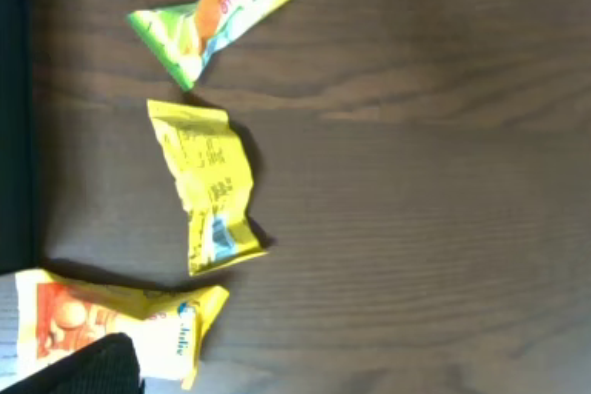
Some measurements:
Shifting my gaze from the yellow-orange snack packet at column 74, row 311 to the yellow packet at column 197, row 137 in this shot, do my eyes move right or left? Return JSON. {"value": "right"}
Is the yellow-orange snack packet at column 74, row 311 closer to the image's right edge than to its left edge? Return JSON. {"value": "no"}
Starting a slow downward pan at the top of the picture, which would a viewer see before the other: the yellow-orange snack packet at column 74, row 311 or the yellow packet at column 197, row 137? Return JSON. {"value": "the yellow packet"}
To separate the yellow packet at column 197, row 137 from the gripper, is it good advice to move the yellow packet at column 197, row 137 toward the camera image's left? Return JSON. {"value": "yes"}
